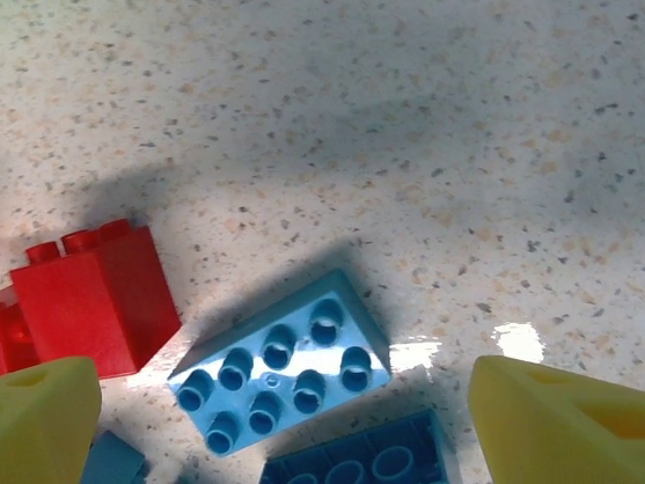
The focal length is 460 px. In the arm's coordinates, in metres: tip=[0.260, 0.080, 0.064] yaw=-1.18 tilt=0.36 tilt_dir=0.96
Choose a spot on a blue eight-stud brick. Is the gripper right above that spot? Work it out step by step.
Blue eight-stud brick: at (280, 363)
Spot straight below the gripper: (308, 312)
Gap right in the image ≈ -0.007 m
Gap up in the image ≈ -0.015 m
Image right, in the arm's axes = (cos(yaw), sin(yaw)) = (cos(-1.18), sin(-1.18)) = (0.381, -0.925)
Image up, in the arm's axes = (-sin(yaw), cos(yaw)) = (0.925, 0.381)
Move = gap right × image right + gap up × image up = -0.007 × (0.381, -0.925) + (-0.015) × (0.925, 0.381) = (-0.017, 0.001) m
New position = tip + move = (0.260, 0.080) + (-0.017, 0.001) = (0.243, 0.081) m
Distance to move = √((-0.017)² + 0.001²) = 0.017 m
Lined up (within 0.02 m)? 0.017 < 0.02, so yes
